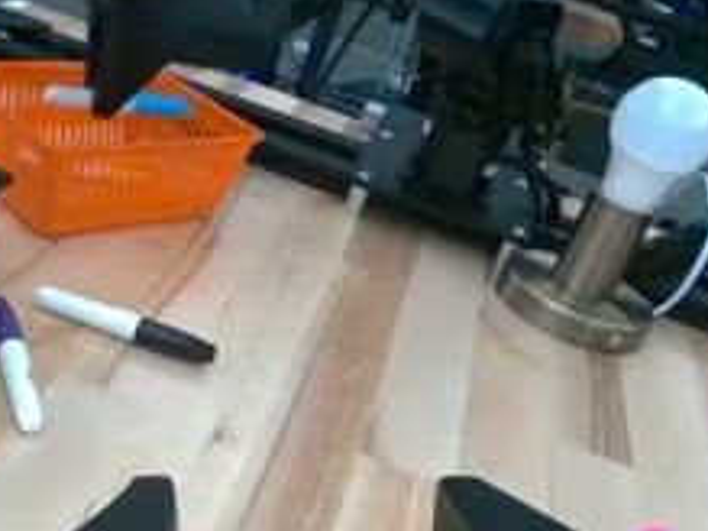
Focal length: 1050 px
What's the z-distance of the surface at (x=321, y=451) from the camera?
Approximately 457 millimeters
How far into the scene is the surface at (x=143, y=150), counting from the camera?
Approximately 558 millimeters
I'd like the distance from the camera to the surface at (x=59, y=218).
Approximately 543 millimeters
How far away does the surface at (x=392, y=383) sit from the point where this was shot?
Approximately 532 millimeters
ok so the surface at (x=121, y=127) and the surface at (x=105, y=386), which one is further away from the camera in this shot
The surface at (x=121, y=127)
